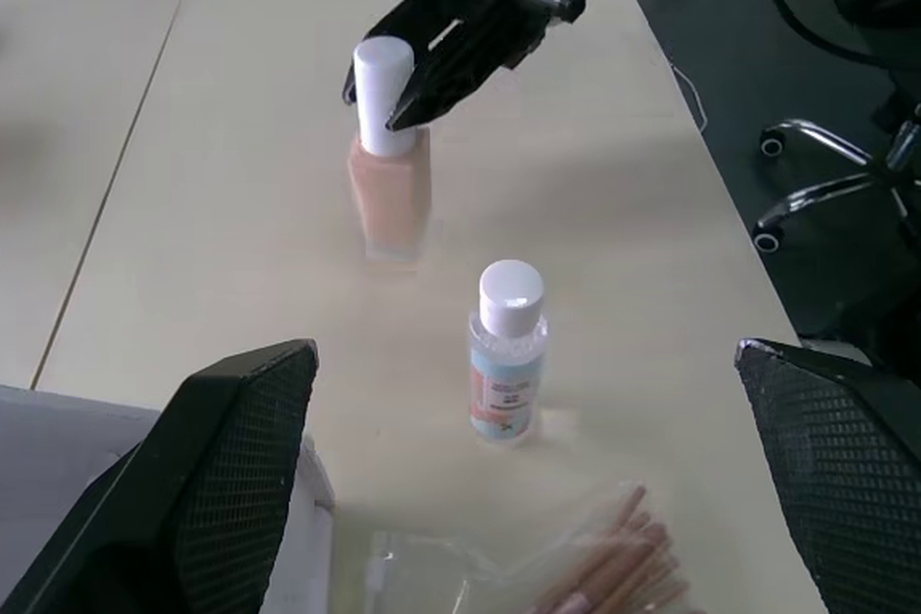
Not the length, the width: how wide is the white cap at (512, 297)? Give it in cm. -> Close to 2.2 cm.
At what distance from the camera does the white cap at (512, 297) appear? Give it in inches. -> Maybe 8.7 in.
